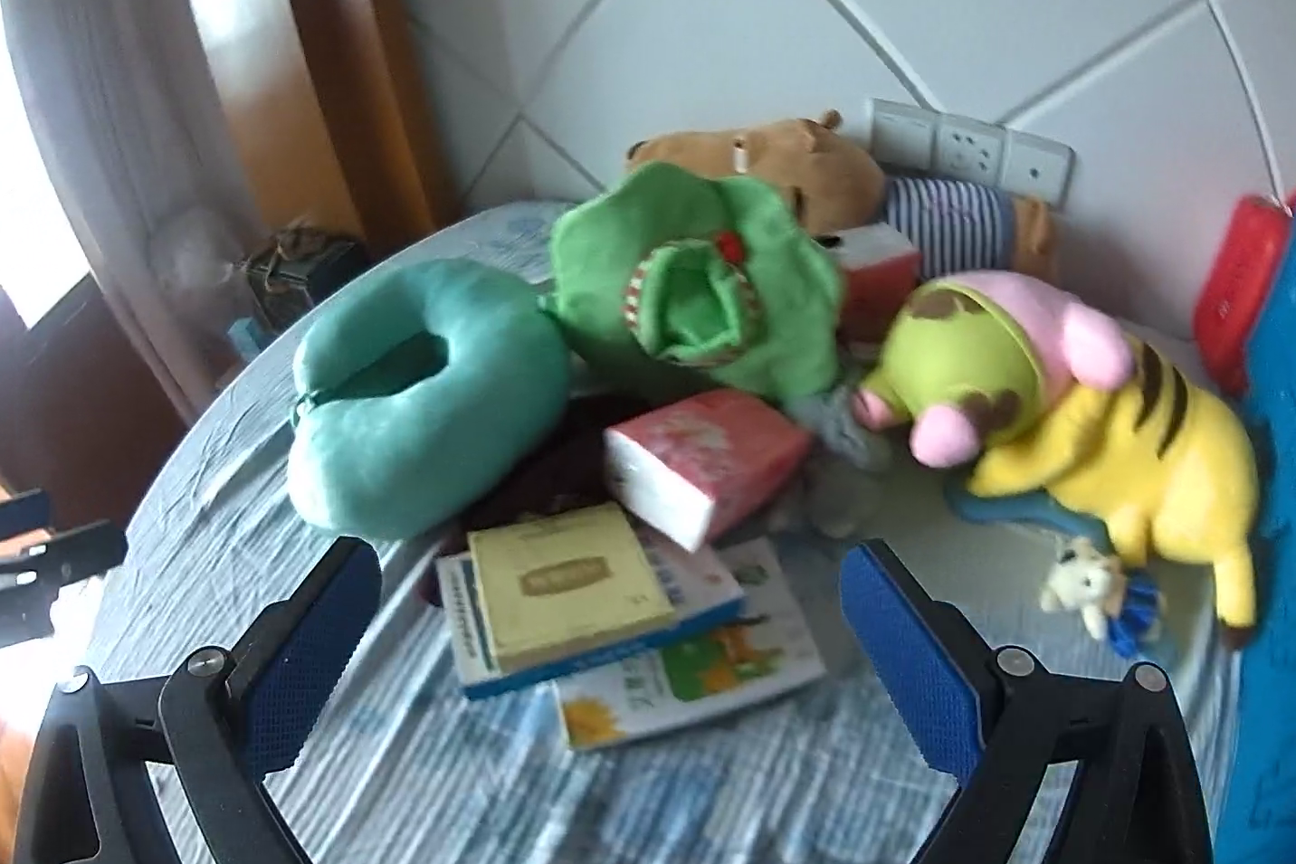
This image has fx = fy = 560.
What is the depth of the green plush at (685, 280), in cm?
39.8
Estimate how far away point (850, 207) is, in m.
0.476
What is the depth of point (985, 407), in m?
0.286
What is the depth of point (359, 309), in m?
0.459
